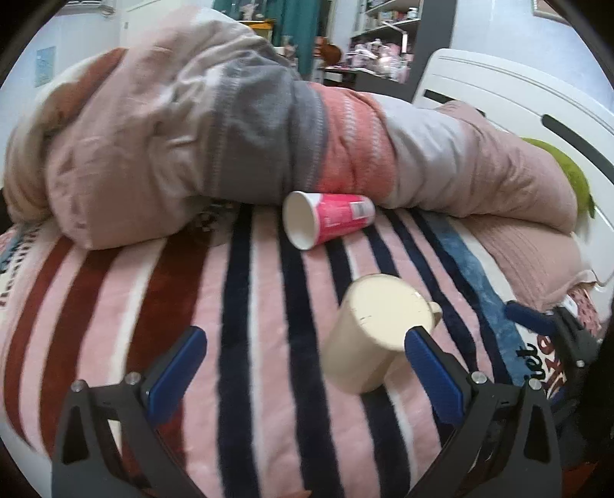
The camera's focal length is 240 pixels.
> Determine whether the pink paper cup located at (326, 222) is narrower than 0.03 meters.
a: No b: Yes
a
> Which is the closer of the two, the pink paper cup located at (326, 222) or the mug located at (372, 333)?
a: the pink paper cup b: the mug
b
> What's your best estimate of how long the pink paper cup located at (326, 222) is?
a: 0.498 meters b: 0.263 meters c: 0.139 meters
c
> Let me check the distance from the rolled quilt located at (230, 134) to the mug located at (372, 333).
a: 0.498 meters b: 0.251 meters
b
